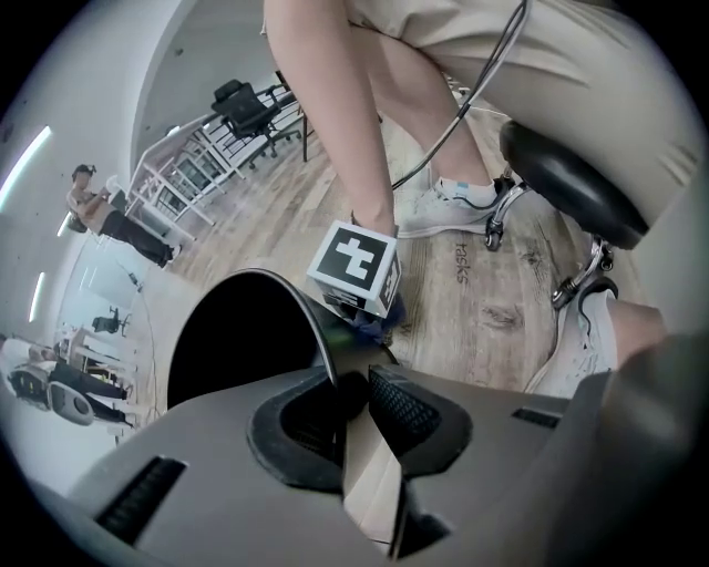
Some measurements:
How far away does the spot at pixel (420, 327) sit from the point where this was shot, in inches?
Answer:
About 11.7 in from the camera.
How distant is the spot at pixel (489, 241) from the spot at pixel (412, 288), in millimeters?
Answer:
198 mm
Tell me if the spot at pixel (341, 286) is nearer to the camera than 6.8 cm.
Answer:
no
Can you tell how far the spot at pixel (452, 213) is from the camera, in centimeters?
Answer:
About 31.5 cm.
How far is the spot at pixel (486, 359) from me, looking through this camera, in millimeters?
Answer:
Close to 231 mm.
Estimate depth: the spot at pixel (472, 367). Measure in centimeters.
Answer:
The spot at pixel (472, 367) sits about 23.5 cm away.
